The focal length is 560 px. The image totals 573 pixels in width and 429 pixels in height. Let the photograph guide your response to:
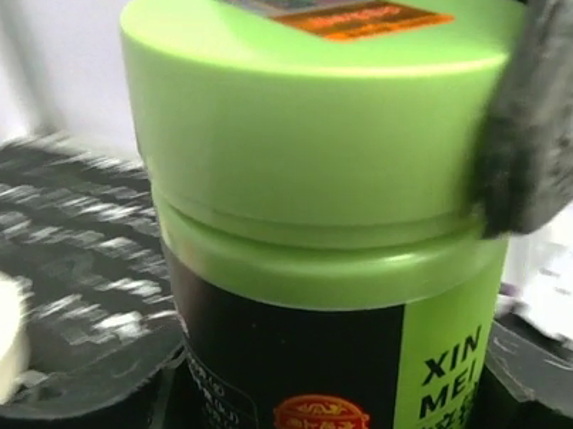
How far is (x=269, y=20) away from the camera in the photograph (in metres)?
0.07

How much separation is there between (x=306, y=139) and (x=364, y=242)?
0.046ft

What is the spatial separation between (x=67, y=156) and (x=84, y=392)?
0.86 m

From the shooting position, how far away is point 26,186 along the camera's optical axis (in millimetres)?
830

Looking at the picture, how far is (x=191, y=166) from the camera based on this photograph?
0.207 feet

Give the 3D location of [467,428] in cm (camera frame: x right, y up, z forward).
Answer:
(3.1, -3.7, 9.3)

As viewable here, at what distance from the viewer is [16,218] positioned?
78.3 cm

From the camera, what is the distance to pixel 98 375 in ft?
0.28

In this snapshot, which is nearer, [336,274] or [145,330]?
[336,274]

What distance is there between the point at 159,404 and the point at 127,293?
62.3 centimetres

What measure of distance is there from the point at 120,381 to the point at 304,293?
34mm

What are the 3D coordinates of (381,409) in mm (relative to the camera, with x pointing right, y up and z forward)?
(13, -27, 76)

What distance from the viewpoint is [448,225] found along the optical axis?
0.206ft

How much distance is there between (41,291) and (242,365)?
2.226 ft

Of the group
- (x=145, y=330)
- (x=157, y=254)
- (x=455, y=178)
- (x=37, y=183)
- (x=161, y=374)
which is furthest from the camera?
(x=37, y=183)

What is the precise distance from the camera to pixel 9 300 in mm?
568

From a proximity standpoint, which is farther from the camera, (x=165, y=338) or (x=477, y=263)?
(x=165, y=338)

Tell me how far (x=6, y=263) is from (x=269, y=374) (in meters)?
0.73

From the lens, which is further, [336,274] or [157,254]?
[157,254]

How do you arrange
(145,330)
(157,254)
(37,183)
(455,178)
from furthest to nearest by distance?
1. (37,183)
2. (157,254)
3. (145,330)
4. (455,178)

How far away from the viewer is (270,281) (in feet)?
0.22

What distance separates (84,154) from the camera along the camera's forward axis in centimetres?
88.2

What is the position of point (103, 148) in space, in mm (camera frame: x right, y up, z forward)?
(-283, 102, 894)
